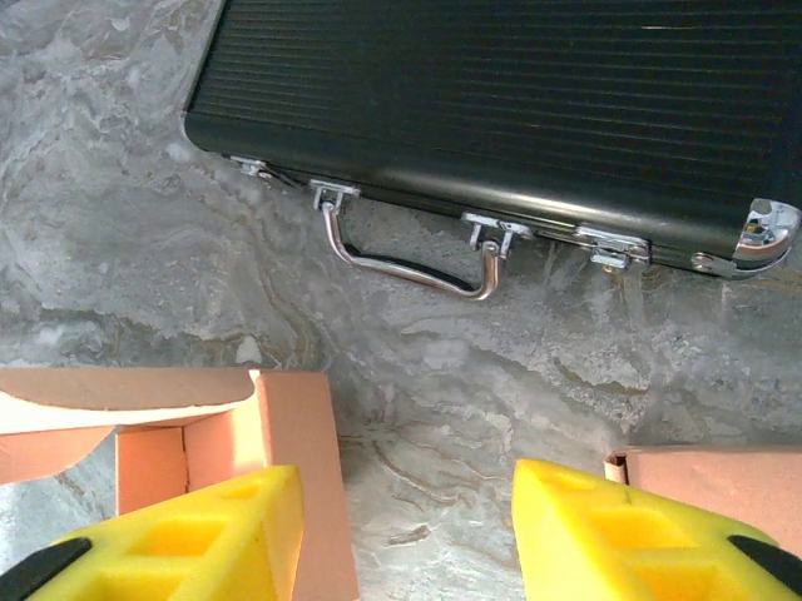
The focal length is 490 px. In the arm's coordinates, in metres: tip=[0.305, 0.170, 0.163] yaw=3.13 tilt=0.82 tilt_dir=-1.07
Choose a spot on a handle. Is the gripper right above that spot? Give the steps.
Handle: pixel (409, 269)
Where the gripper would land: (559, 448)
Gap right in the picture ≈ -0.065 m
Gap up in the picture ≈ 0.090 m
Picture right, in the arm's axes = (cos(yaw), sin(yaw)) = (cos(3.13), sin(3.13)) = (-1.000, 0.012)
Picture up, in the arm's axes = (-sin(yaw), cos(yaw)) = (-0.012, -1.000)
Move = gap right × picture right + gap up × picture up = -0.065 × (-1.000, 0.012) + 0.090 × (-0.012, -1.000) = (0.064, -0.091) m
Goal = tip + move = (0.305, 0.170) + (0.064, -0.091) = (0.369, 0.079) m
Distance to move = √(0.064² + (-0.091)²) = 0.111 m
Lined up (within 0.02 m)? 0.111 ≥ 0.02, so no
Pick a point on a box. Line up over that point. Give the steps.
Box: pixel (311, 456)
Where the gripper would land: (559, 448)
Gap right in the picture ≈ -0.105 m
Gap up in the picture ≈ -0.002 m
Picture right, in the arm's axes = (cos(yaw), sin(yaw)) = (cos(3.13), sin(3.13)) = (-1.000, 0.012)
Picture up, in the arm's axes = (-sin(yaw), cos(yaw)) = (-0.012, -1.000)
Move = gap right × picture right + gap up × picture up = -0.105 × (-1.000, 0.012) + (-0.002) × (-0.012, -1.000) = (0.105, 0.001) m
Goal = tip + move = (0.305, 0.170) + (0.105, 0.001) = (0.410, 0.171) m
Distance to move = √(0.105² + 0.001²) = 0.105 m
Lined up before moving (within 0.02 m)? 0.105 ≥ 0.02, so no
